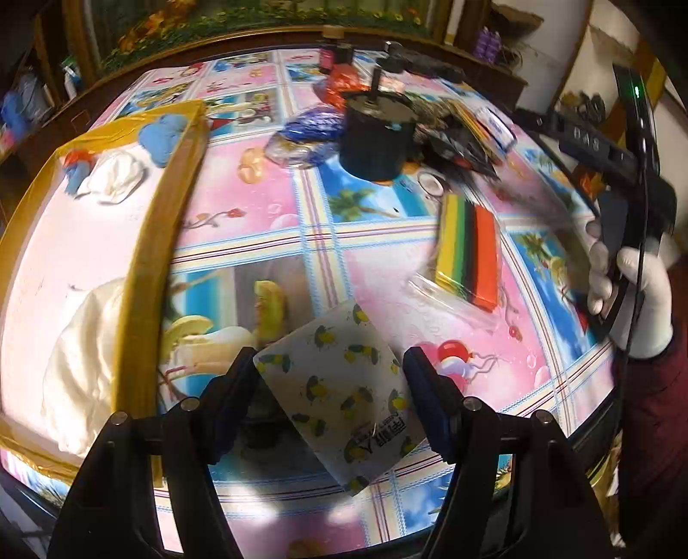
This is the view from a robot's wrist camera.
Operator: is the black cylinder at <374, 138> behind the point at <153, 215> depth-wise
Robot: yes
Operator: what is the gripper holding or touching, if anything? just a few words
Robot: a white packet with a yellow and green print
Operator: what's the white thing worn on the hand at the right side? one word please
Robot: glove
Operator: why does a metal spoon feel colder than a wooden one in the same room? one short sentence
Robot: metal conducts heat away from your hand faster than wood does.
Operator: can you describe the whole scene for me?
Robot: it's a table with a colorful tablecloth, with a gold-edged tray on the left holding some crumpled white and blue things. a black cylindrical container sits toward the back near some plastic packets, and a pack of bright colored strips lies on the right. there are plants behind the table and shelves off to the right.
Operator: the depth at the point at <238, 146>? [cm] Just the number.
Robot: 21.4
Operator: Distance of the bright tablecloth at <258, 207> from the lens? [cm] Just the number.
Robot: 17.8
